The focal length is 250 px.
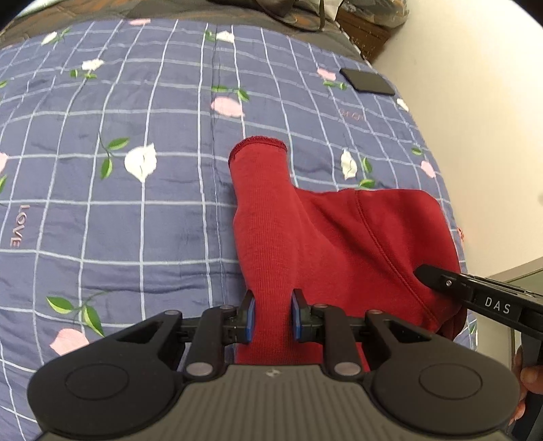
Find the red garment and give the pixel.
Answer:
[339,244]

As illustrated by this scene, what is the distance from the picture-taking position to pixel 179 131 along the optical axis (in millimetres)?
290

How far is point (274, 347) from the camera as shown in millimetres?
129

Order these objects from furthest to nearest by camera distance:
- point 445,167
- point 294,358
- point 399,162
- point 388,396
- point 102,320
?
point 445,167, point 399,162, point 102,320, point 294,358, point 388,396

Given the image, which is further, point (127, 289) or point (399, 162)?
point (399, 162)

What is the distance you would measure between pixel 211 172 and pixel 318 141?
0.176m

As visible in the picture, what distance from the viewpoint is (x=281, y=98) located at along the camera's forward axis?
1.213ft

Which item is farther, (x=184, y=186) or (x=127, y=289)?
(x=184, y=186)

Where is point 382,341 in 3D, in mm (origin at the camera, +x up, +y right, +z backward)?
(-35, 36, -73)

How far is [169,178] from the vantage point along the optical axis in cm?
27.1

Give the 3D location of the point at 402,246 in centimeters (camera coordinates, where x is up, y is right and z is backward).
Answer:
(-1.0, 11.2, -19.8)

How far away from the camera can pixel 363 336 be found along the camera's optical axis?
0.091 m

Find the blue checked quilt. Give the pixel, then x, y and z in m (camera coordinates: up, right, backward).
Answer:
(118, 217), at (0.019, -0.168, -0.236)

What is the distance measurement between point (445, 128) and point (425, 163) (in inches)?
37.74

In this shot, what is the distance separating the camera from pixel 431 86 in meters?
1.064

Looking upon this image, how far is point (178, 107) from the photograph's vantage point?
29.9 cm

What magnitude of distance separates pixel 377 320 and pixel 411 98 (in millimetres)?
1667

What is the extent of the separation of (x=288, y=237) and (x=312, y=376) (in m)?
0.109

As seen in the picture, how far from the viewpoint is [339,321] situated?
0.290 ft
